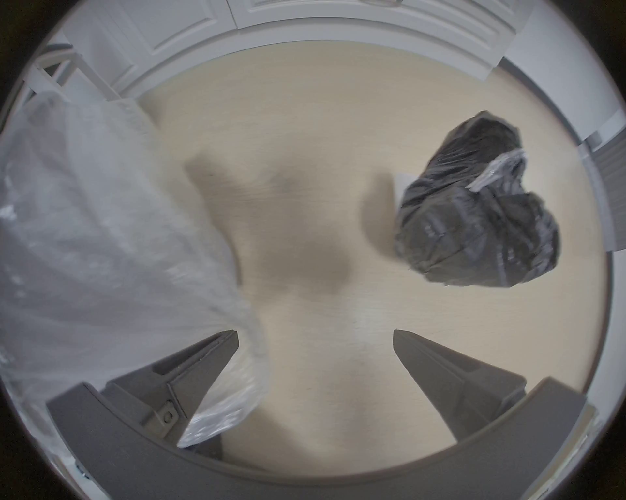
closer one? point (249, 300) / point (216, 127)
Format: JSON
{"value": "point (249, 300)"}
How far from the camera would you say point (400, 310) is? Measure in cm. Format: JSON
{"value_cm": 18.4}
Give the depth of point (432, 298) relative to the camera. Measure in cm. Format: JSON
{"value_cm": 18.1}
Tell me how far it is between point (400, 310) and point (432, 298). Measure in cm. Format: JSON
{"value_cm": 4.5}
Estimate the camera's range to point (297, 306). Measure in cm. Format: JSON
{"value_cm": 19.8}
